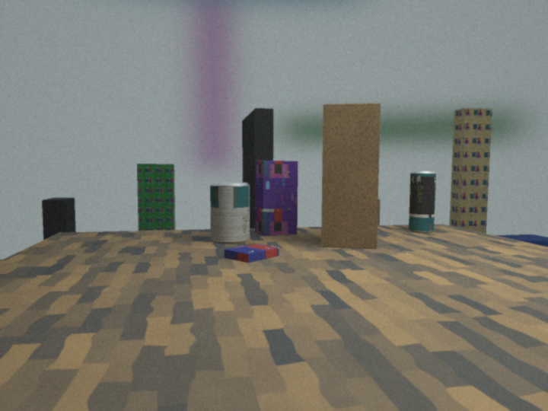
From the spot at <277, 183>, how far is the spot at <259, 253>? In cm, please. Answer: 26.0 cm
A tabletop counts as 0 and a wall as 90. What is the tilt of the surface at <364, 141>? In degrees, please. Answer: 90 deg
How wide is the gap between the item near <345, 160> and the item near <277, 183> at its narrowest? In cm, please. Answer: 7.7 cm
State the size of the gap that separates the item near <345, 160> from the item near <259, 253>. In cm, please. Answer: 10.6 cm
